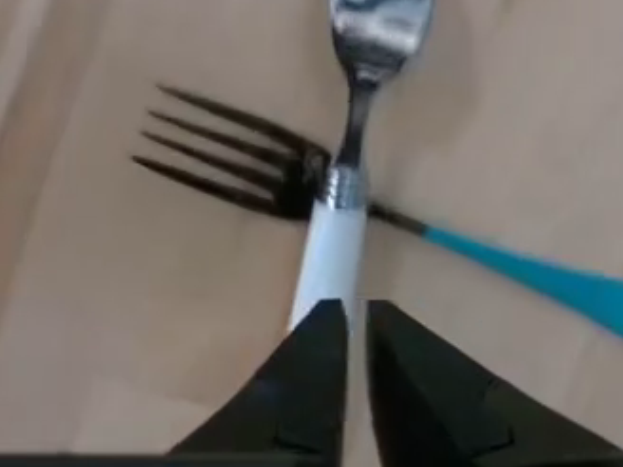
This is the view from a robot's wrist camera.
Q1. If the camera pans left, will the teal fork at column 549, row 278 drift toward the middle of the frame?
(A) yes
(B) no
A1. B

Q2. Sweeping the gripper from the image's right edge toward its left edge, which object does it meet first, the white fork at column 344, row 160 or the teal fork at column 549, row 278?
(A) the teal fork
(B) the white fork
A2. A

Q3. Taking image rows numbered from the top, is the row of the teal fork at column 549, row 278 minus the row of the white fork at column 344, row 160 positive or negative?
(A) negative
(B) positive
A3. B

